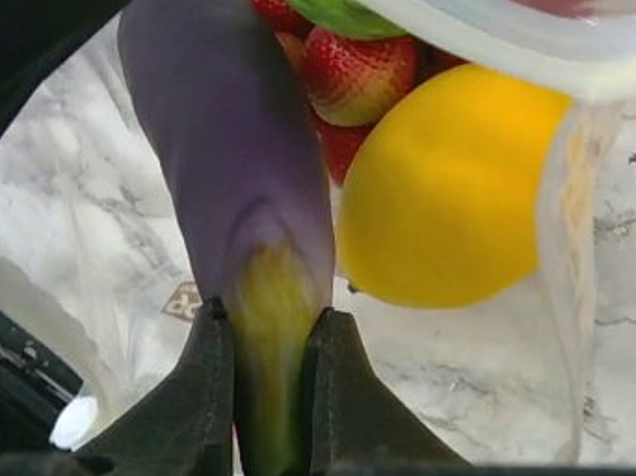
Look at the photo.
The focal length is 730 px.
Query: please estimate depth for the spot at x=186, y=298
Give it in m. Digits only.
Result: 0.378
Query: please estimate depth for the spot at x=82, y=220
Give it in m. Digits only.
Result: 0.415
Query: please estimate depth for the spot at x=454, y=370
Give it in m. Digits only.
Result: 0.308
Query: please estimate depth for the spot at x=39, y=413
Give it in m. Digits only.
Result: 0.428
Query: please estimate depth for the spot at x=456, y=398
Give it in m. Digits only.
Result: 0.307
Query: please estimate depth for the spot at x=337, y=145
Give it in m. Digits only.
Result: 0.230
